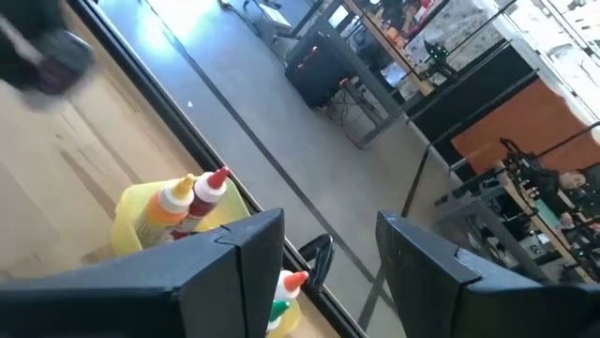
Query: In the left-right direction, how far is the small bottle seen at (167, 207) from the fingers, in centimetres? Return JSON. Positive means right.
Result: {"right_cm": -13.2}
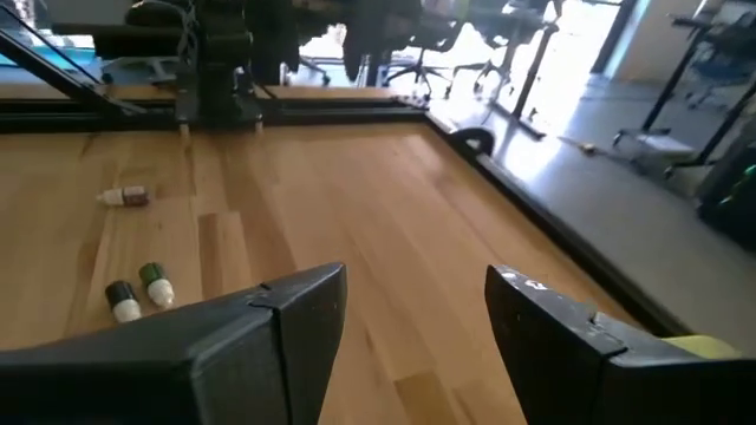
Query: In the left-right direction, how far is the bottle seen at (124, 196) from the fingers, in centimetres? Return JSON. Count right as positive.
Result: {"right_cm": -29.9}
